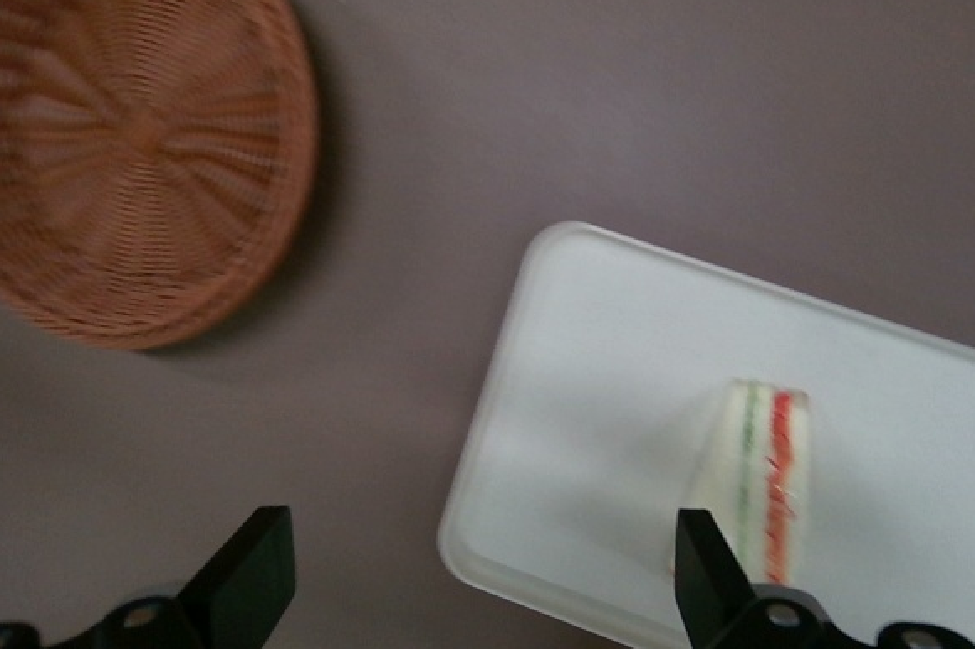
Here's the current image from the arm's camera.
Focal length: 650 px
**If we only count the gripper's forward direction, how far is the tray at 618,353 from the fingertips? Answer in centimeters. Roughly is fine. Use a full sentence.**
The along-axis distance from the fingertips to the tray at 618,353 works out to 27 centimeters.

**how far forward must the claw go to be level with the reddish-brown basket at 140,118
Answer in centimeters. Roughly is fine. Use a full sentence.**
In the gripper's forward direction, the gap from the tips to the reddish-brown basket at 140,118 measures 32 centimeters.

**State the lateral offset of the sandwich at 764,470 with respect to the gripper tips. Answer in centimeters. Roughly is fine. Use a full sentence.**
Laterally, the sandwich at 764,470 lies away from the gripper tips by 16 centimeters right.

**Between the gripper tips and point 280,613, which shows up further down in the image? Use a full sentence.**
Point 280,613 is further down in the image.

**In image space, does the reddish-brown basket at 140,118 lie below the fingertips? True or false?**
False.

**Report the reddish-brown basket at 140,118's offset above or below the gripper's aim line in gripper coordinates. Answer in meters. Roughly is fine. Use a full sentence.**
The TCP, moving up or down in the tool frame to center on the reddish-brown basket at 140,118, needs to go 0.14 meters up.

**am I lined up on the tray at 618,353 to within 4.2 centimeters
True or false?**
false

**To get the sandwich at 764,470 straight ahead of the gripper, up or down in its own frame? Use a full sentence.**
For pointing at the sandwich at 764,470, the required vertical shift in the end effector's frame is down.

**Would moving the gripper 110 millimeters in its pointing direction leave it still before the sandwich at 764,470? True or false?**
true

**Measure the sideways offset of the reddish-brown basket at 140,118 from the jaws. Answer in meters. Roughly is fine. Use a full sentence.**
Centering the tool tip on the reddish-brown basket at 140,118 calls for a sideways translation of 0.27 meters left.

